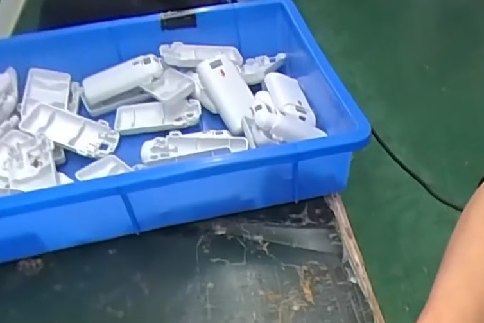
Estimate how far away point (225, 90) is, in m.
0.519
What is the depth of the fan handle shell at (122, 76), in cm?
55.9
